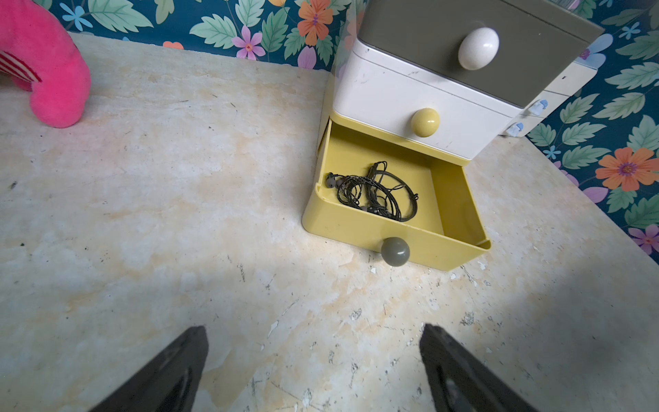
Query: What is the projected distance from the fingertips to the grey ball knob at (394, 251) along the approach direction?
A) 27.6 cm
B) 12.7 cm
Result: B
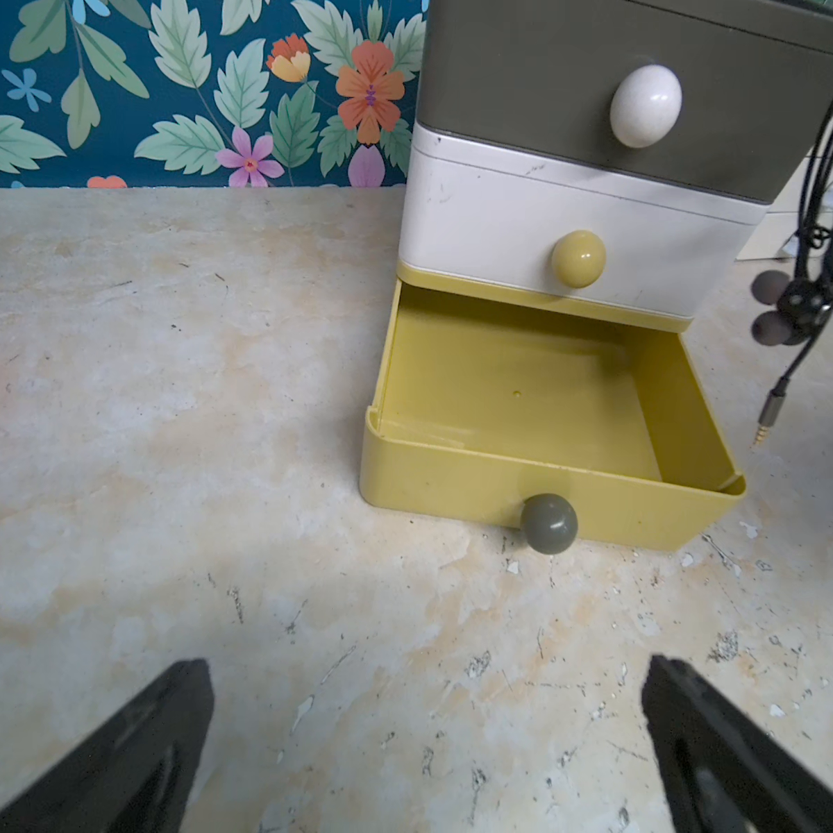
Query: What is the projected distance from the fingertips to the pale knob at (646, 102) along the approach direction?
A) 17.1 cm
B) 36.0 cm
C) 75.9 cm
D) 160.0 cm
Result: A
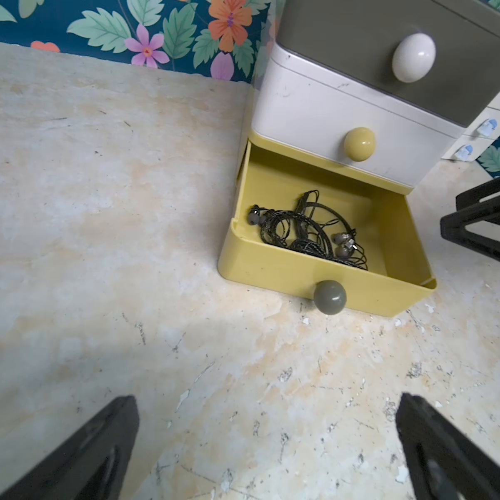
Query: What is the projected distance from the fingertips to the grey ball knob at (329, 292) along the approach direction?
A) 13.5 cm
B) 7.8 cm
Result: A
